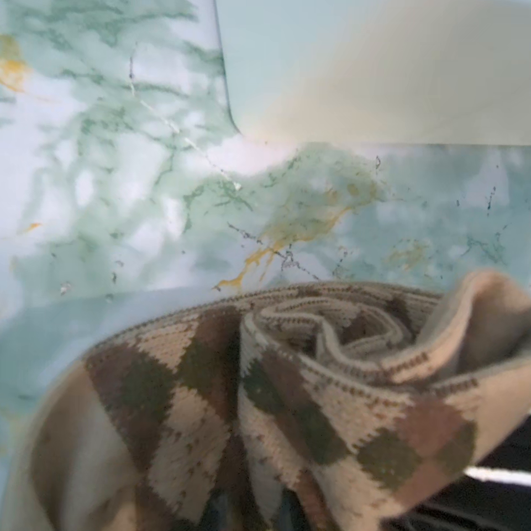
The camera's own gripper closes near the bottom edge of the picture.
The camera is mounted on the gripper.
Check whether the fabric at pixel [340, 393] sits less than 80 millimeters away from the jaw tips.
yes
